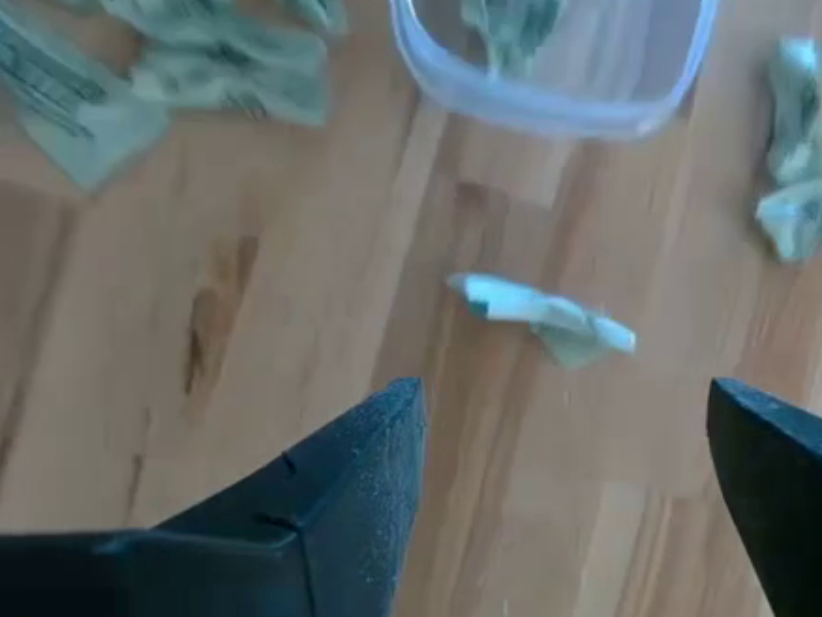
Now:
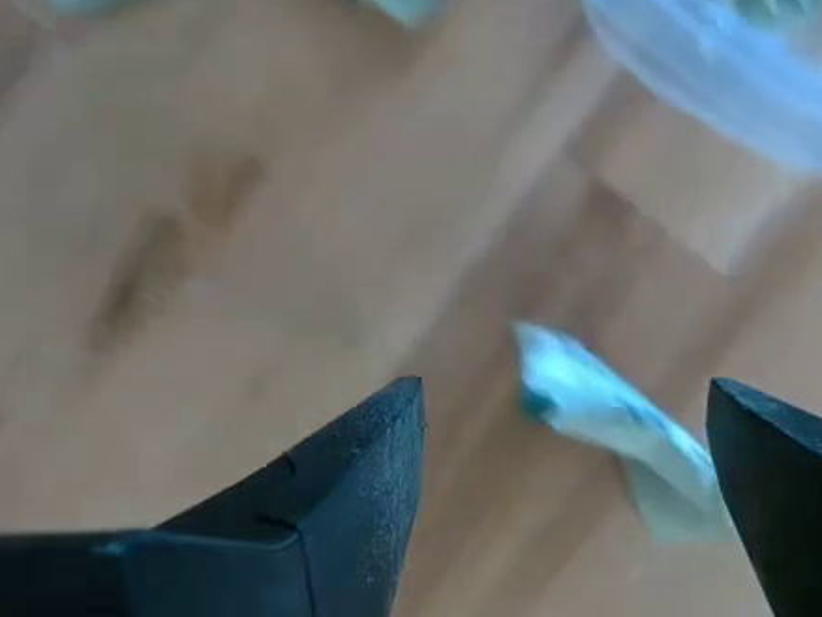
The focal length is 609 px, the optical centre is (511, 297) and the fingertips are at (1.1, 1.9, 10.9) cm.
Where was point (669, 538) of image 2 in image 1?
[574, 365]
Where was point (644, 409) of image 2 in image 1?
[537, 295]
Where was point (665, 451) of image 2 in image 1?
[554, 308]
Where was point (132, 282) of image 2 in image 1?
[196, 338]
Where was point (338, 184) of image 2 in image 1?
[308, 233]
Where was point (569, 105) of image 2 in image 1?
[427, 141]
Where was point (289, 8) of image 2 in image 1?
[237, 136]
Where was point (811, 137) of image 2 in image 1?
[563, 120]
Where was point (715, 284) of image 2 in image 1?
[547, 216]
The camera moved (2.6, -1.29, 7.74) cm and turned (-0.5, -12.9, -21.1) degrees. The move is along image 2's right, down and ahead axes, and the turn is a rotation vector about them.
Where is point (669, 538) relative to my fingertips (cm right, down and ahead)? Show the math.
In image 1: (574, 365)
Lens distortion: small
Corrected for the turn = (574, 365) rotated by (0.5, 12.9, 21.1) degrees = (685, 407)
Disparity in y = 407 - 538 = -131 px
Pixels from centre = 407 - 297 = 110 px
Depth = (focal length × move down - pixels from centre × move ahead) / disparity = (609 × (-1.29) - 110 × 7.74) / (-131) = (-785.61 - 851.4) / (-131) = -1637.01 / (-131) = 12.5 cm
Right of the camera = (x - centre x) × depth / focal length = (669 - 511) × 12.5 / 609 = 3.2 cm
Down from the camera = (y - centre y) × depth / focal length = (538 - 297) × 12.5 / 609 = 4.9 cm
Offset = (right, down, depth) - fingertips = (3.2, 4.9, 12.5) - (1.1, 1.9, 10.9) = (2.1, 3.0, 1.6) cm
If I closed now, would that point be between the fingertips? no
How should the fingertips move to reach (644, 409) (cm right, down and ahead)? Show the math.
In image 1: (537, 295)
Lens distortion: small
Corrected for the turn = (537, 295) rotated by (0.5, 12.9, 21.1) degrees = (675, 325)
Disparity in y = 325 - 409 = -84 px
Pixels from centre = 325 - 297 = 28 px
Depth = (focal length × move down - pixels from centre × move ahead) / disparity = (609 × (-1.29) - 28 × 7.74) / (-84) = (-785.61 - 216.72) / (-84) = -1002.33 / (-84) = 11.9 cm
Right of the camera = (x - centre x) × depth / focal length = (644 - 511) × 11.9 / 609 = 2.6 cm
Down from the camera = (y - centre y) × depth / focal length = (409 - 297) × 11.9 / 609 = 2.2 cm
Offset = (right, down, depth) - fingertips = (2.6, 2.2, 11.9) - (1.1, 1.9, 10.9) = (1.5, 0.3, 1.0) cm
If I closed now, would that point be between the fingertips? maybe
